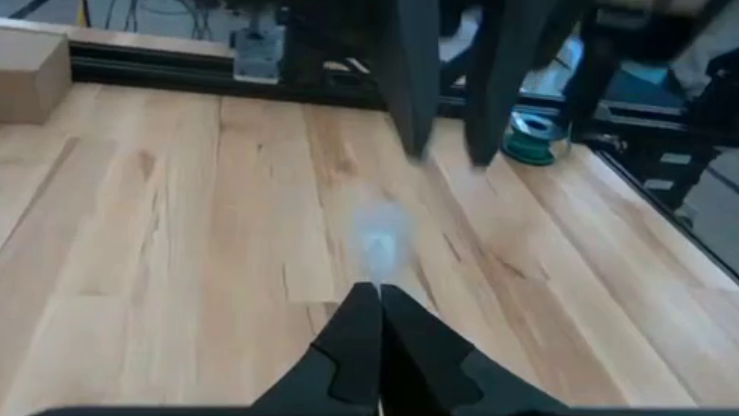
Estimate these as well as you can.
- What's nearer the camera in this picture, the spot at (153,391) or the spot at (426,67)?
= spot at (426,67)
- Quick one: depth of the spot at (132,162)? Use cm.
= 40.9
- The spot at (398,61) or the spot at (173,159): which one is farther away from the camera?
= spot at (173,159)
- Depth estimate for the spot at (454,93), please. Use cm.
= 63.2
